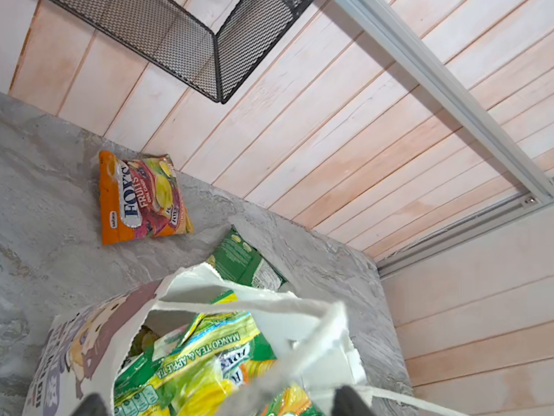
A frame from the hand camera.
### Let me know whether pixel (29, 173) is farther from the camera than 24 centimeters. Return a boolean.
True

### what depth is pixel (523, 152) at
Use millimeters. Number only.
693

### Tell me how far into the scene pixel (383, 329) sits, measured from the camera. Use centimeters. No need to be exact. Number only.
88

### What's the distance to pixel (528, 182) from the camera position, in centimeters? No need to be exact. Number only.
76

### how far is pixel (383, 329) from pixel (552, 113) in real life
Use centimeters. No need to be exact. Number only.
49

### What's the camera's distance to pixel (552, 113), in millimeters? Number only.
687

